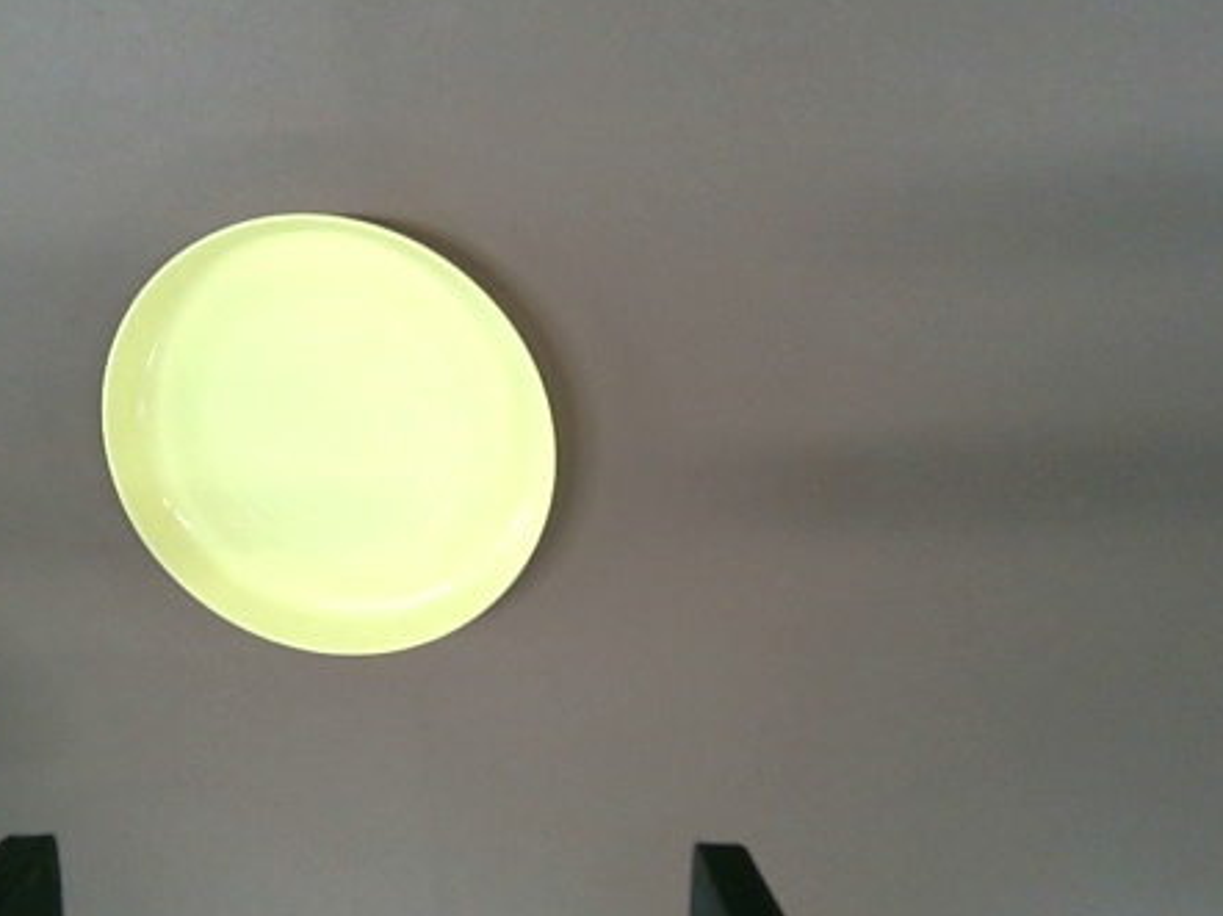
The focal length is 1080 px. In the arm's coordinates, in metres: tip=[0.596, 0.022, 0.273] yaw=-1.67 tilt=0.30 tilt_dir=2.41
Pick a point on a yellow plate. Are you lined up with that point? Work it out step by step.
Yellow plate: pixel (325, 408)
Going straight down, the gripper lands at: (545, 396)
Gap right in the picture ≈ -0.090 m
Gap up in the picture ≈ -0.011 m
Picture right, in the arm's axes = (cos(yaw), sin(yaw)) = (cos(-1.67), sin(-1.67)) = (-0.099, -0.995)
Picture up, in the arm's axes = (-sin(yaw), cos(yaw)) = (0.995, -0.099)
Move = gap right × picture right + gap up × picture up = -0.090 × (-0.099, -0.995) + (-0.011) × (0.995, -0.099) = (-0.002, 0.091) m
Goal = tip + move = (0.596, 0.022) + (-0.002, 0.091) = (0.594, 0.113) m
Distance to move = √((-0.002)² + 0.091²) = 0.091 m
Lined up (within 0.02 m)? 0.091 ≥ 0.02, so no
